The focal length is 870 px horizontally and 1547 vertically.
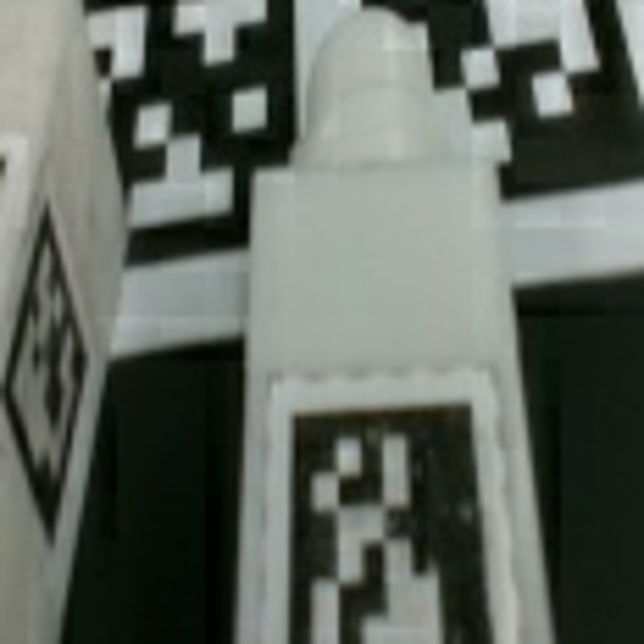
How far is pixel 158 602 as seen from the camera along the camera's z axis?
0.406 ft

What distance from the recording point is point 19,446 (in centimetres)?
11.3

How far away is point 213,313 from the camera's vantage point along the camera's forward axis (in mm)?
143

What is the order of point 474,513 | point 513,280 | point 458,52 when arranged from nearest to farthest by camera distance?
point 474,513, point 513,280, point 458,52

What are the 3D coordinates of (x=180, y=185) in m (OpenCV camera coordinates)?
(-0.025, -0.014, 0.156)

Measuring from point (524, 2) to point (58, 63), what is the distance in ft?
0.287

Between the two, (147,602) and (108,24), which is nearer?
(147,602)

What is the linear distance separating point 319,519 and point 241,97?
94mm

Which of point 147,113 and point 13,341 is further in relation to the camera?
point 147,113

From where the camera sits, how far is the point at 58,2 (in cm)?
12.8

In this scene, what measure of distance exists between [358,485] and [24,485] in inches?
2.18

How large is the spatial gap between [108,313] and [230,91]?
0.037 meters

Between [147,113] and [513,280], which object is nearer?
[513,280]

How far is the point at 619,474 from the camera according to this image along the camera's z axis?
0.124 metres

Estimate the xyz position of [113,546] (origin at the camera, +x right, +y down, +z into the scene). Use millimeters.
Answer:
(-30, 18, 128)

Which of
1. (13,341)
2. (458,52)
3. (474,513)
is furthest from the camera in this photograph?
(458,52)

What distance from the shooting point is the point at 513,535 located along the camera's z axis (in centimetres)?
7.5

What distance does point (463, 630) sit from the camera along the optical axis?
7.1cm

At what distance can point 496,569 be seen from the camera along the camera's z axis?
0.240ft

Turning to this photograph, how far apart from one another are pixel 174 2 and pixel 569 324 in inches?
3.46

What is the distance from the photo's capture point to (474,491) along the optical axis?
0.076 metres

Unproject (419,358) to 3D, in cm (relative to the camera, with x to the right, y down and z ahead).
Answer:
(0.9, 0.2, 8.2)

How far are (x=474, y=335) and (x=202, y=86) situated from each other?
96 millimetres
